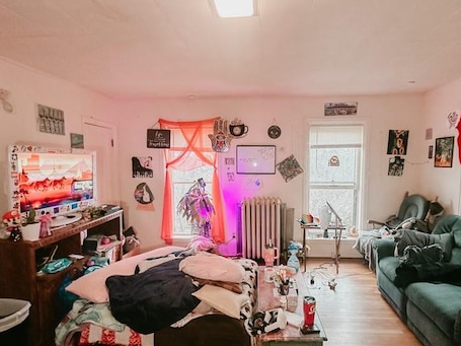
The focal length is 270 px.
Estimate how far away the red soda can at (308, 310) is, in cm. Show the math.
Opposite edges: (309, 296), (309, 327)
Real size ≈ 21.5 cm
Size in pixels = 327 − 296 = 31 px
Depth = focal length × real size ÷ size in pixels = 270 × 21.5 ÷ 31 = 187.3 cm
